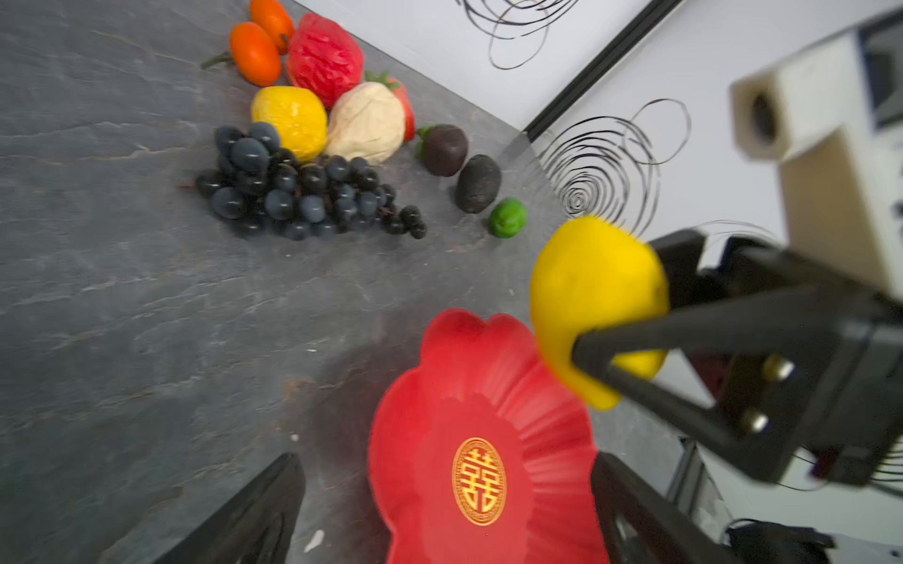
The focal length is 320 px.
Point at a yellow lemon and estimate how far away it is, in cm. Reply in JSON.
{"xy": [596, 299], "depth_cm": 13.8}
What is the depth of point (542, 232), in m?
0.595
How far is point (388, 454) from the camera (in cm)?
19.0
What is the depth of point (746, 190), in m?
0.559
